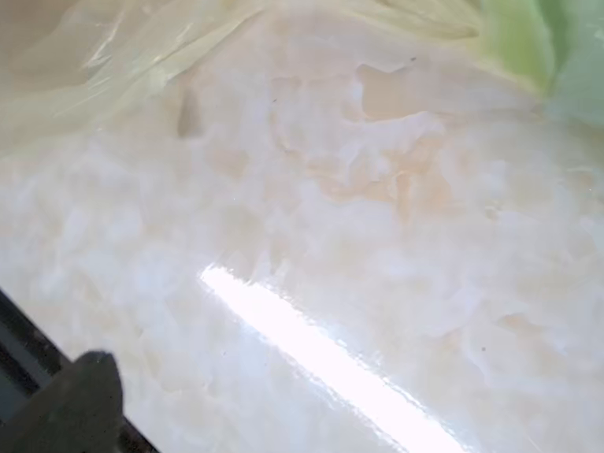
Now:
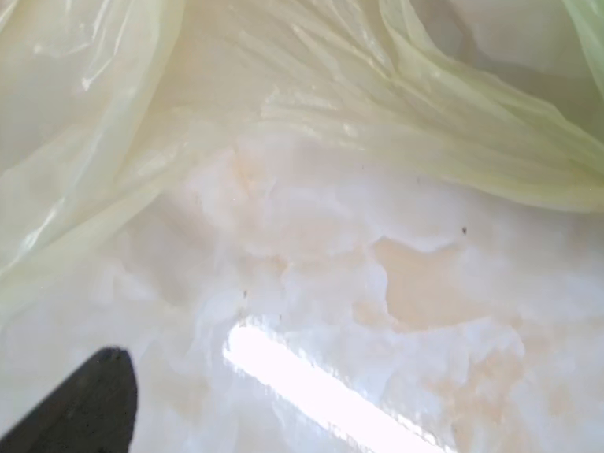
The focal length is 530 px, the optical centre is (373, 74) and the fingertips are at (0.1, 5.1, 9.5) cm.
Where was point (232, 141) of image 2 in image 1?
[276, 5]
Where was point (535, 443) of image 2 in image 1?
[447, 187]
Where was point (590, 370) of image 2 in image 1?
[485, 141]
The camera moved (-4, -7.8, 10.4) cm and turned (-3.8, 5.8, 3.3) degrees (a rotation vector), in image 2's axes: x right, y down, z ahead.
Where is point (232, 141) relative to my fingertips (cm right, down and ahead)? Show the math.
Same point in image 1: (276, 5)
Lens distortion: small, but non-square pixels can throw off triangulation
Depth by eye ≈ 20.5 cm
Right of the camera ≈ -5.4 cm
Down from the camera ≈ 2.4 cm
From the fingertips = (right, down, depth) − fingertips = (-5.4, 2.4, 20.5) − (0.1, 5.1, 9.5) = (-5.5, -2.7, 11.0) cm
Between the fingers? no
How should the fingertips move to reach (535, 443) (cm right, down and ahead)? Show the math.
Same point in image 1: (447, 187)
Lens distortion: small
Without the rotation = (447, 187) rotated by (3.8, -5.8, -3.3) degrees = (398, 147)
Shift in y = 147 − 443 = -296 px
Pixels from centre = 147 − 74 = 73 px
Depth = (focal length × move down − pixels from centre × move ahead) ÷ shift = (530 × (-7.8) − 73 × 10.4) ÷ (-296) = (-4134 − 759.2) ÷ (-296) = -4893.2 ÷ (-296) = 16.5 cm
Right of the camera ≈ 5.1 cm
Down from the camera ≈ 10.7 cm
From the fingertips = (right, down, depth) − fingertips = (5.1, 10.7, 16.5) − (0.1, 5.1, 9.5) = (5.0, 5.6, 7.0) cm
Between the fingers? no
